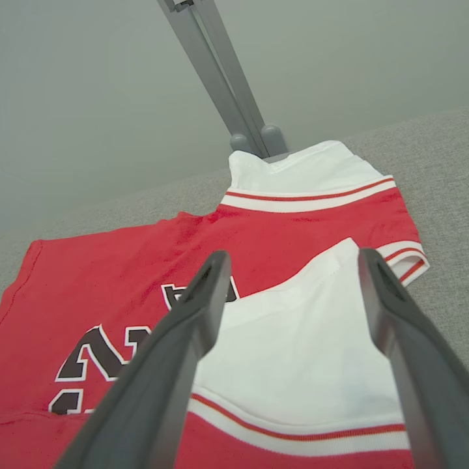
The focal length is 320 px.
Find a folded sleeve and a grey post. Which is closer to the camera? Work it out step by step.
Folded sleeve: pixel (295, 352), depth ≈ 20.0 cm
Grey post: pixel (217, 64), depth ≈ 54.4 cm
Comparison: 20.0 < 54.4
Closer to the camera: folded sleeve
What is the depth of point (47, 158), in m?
0.709
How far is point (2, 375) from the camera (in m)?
0.280
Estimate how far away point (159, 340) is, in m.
0.073
